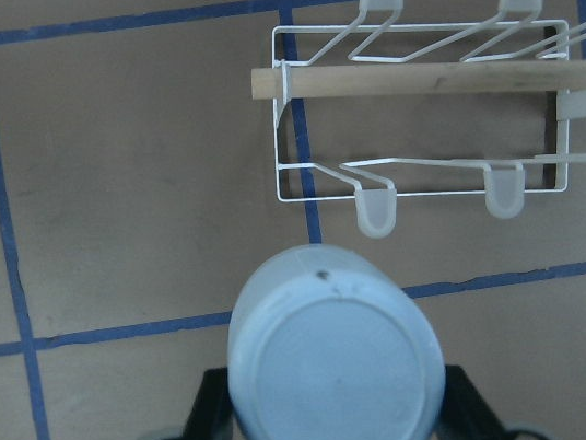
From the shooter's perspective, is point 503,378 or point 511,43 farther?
point 503,378

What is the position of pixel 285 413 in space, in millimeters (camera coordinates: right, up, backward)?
(-2, -49, -131)

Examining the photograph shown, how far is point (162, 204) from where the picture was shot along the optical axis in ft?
1.31

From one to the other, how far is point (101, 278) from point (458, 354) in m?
0.29

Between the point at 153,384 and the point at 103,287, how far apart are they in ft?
0.29

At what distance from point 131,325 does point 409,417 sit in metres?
0.32

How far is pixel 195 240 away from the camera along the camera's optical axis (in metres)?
0.40

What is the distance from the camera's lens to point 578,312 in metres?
0.42

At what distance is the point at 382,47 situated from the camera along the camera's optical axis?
0.39m

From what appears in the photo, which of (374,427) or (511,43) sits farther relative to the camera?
(511,43)

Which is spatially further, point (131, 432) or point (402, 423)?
point (131, 432)

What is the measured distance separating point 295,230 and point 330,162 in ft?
0.20

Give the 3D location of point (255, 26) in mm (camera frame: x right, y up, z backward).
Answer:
(-29, 149, -389)

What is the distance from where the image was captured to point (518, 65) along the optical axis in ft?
0.74

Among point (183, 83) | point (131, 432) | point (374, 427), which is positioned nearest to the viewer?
point (374, 427)

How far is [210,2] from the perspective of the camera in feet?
1.27

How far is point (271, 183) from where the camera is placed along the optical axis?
401 millimetres

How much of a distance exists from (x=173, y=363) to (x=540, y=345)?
0.30 m

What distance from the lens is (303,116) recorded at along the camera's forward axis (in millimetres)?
397

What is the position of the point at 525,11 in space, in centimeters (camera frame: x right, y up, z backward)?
(11.7, 10.5, -25.3)

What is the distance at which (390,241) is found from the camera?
40.9 centimetres

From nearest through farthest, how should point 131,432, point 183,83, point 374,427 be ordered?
1. point 374,427
2. point 183,83
3. point 131,432

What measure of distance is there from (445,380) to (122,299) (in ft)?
1.05
